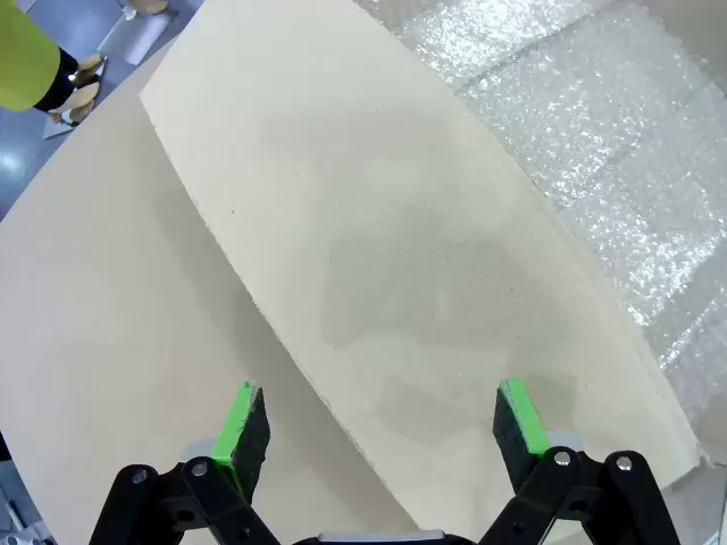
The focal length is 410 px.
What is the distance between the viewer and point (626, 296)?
8.24 inches

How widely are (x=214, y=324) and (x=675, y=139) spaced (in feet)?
1.113

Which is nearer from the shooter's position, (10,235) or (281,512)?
(281,512)

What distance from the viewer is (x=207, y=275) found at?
10.35 inches

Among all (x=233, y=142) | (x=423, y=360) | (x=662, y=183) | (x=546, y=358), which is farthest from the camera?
(x=662, y=183)

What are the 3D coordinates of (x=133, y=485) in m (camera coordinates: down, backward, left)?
(0.051, -0.082, 0.057)

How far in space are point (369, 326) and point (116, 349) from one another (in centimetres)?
21.6

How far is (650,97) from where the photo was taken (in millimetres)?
217

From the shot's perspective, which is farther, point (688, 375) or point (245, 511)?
point (688, 375)

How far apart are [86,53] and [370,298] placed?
2199 mm

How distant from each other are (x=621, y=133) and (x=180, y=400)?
347 millimetres

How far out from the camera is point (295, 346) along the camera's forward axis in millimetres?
187

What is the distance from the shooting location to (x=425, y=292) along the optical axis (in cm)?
15.7

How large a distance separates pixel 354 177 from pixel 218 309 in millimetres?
146

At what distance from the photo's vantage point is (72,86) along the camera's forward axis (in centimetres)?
130.0

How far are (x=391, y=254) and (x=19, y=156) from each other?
224.6 centimetres

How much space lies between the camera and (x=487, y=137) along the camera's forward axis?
13.9cm

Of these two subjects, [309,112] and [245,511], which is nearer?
[245,511]

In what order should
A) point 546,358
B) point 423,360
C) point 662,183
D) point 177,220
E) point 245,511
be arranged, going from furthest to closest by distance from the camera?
point 177,220, point 662,183, point 423,360, point 546,358, point 245,511

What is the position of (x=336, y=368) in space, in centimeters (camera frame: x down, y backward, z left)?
(4.0, -17.9, 1.2)

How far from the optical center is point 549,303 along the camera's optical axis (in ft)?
0.449

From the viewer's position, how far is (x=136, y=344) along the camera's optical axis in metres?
0.267

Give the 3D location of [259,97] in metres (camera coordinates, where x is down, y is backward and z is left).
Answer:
(-0.087, -0.181, 0.050)
